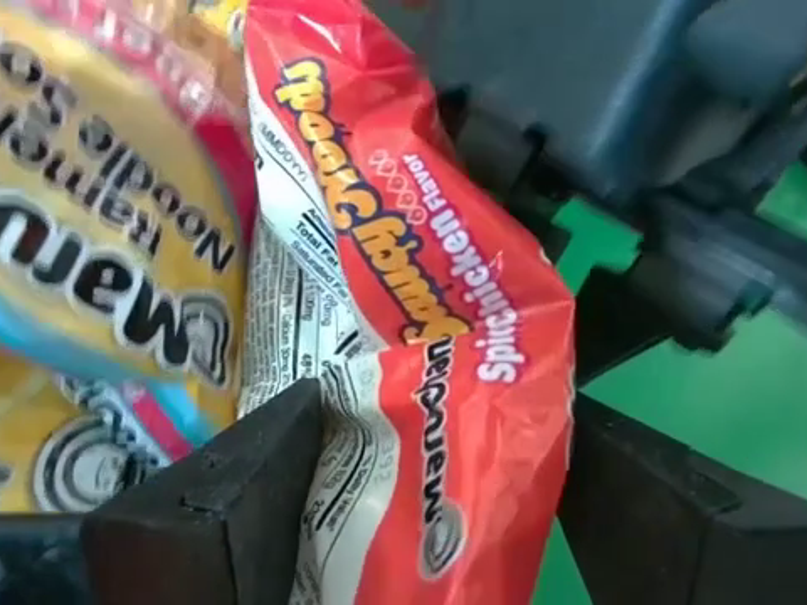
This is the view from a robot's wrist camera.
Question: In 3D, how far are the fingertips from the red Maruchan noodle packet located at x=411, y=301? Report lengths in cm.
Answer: Roughly 3.0 cm.

